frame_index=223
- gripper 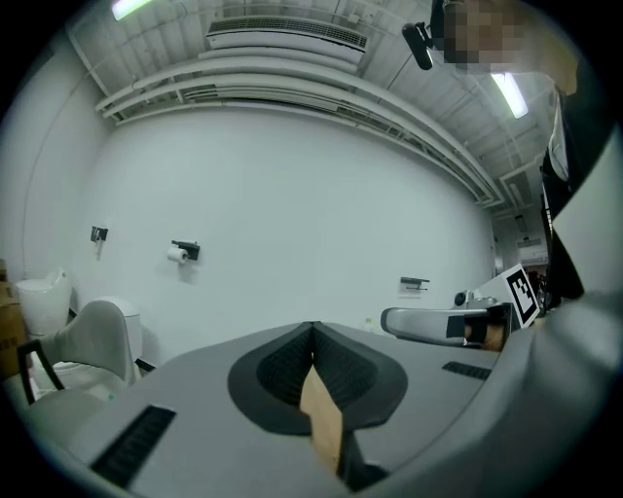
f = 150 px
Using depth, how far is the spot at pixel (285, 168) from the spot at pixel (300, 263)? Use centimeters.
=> Approximately 73.0 centimetres.
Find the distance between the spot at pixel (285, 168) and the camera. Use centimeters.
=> Maybe 103.3 centimetres.
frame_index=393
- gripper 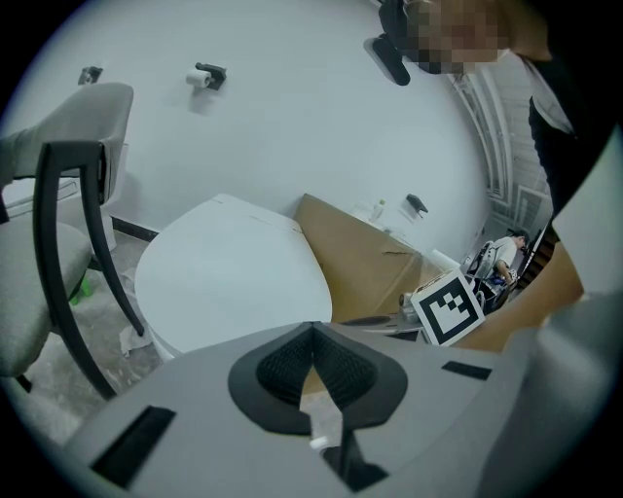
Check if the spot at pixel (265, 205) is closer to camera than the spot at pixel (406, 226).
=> yes
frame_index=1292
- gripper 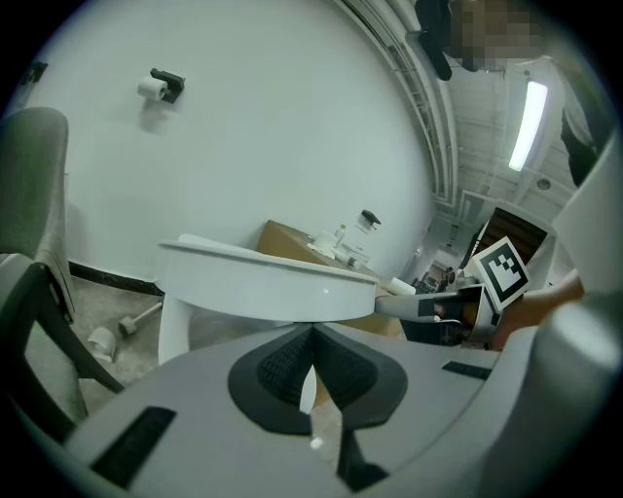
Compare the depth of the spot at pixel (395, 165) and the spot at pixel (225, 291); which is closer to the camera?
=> The spot at pixel (225, 291) is closer to the camera.
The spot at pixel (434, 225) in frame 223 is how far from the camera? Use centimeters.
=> Looks like 128.5 centimetres.
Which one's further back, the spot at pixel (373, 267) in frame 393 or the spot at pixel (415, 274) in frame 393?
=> The spot at pixel (373, 267) in frame 393, it's more distant.
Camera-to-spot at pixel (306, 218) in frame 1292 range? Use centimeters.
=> It's roughly 102.3 centimetres from the lens.
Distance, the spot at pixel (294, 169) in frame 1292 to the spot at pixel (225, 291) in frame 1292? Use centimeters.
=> It's about 89.5 centimetres.
